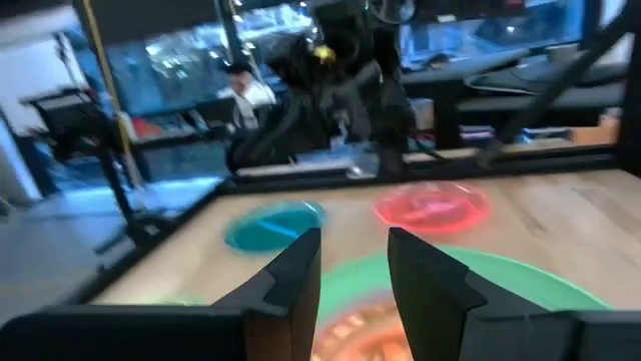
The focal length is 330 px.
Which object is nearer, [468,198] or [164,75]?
[468,198]

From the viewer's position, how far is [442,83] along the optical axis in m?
0.87

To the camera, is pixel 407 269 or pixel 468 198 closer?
pixel 407 269

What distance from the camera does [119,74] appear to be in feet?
10.84

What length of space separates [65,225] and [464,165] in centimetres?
390.9

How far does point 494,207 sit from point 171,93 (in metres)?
3.57

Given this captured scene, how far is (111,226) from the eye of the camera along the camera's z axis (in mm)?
3000

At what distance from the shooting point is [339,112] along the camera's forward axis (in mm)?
321

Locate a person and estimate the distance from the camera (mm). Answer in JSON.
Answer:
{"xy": [245, 90], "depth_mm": 2322}

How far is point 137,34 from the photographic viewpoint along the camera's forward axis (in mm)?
3166

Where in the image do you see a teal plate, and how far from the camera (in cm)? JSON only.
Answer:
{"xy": [270, 230], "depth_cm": 49.9}

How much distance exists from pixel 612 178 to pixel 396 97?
0.34 m

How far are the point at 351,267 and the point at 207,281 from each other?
7.77 inches

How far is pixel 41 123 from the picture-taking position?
7.097 ft

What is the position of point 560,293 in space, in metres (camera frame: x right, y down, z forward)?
(0.169, 0.078, 0.228)

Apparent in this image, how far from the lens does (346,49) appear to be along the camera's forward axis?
35.7cm

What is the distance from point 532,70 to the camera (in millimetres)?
918

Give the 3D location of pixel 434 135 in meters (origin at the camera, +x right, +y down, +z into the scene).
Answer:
(0.319, -0.137, 0.932)
